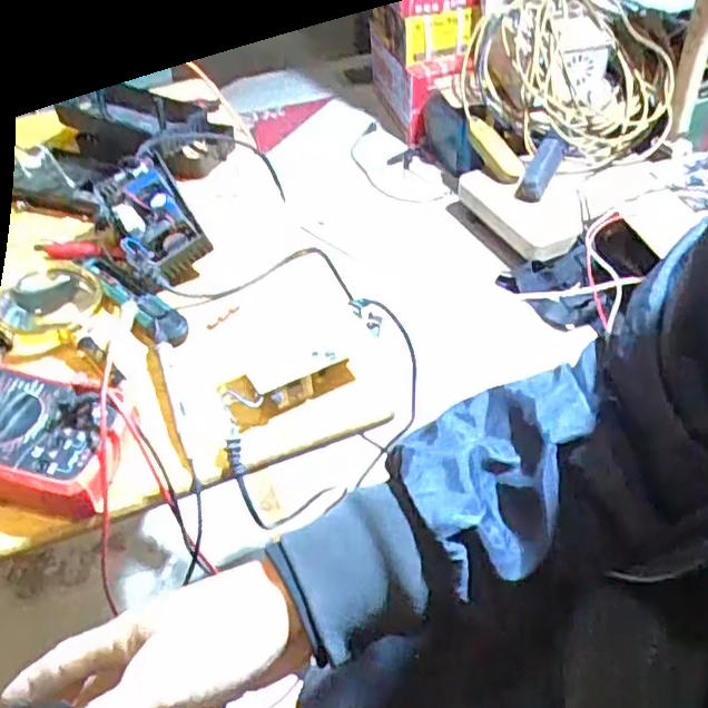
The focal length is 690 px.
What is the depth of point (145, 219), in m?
0.60
